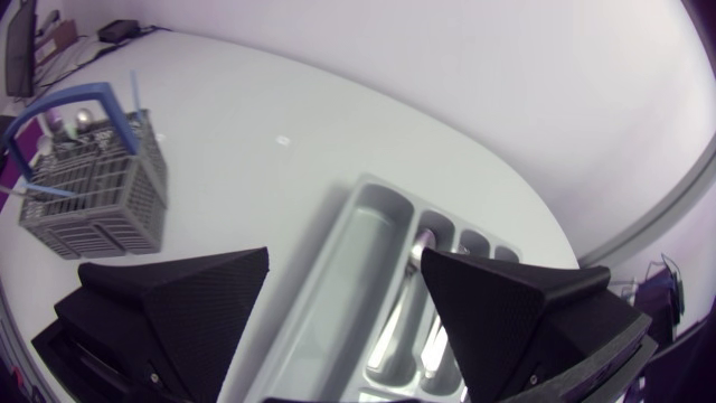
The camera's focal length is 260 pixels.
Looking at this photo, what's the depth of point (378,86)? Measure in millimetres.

From the viewpoint of this photo, point (378,86) is 586 mm away.

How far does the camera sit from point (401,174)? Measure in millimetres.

The range from the camera to point (401,174) is 432 mm.

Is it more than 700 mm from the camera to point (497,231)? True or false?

False.

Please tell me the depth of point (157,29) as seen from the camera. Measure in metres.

The camera is separated from point (157,29) by 0.611 m.

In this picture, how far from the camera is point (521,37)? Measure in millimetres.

From the lens, point (521,37) is about 356 mm away.

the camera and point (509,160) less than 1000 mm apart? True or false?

True.

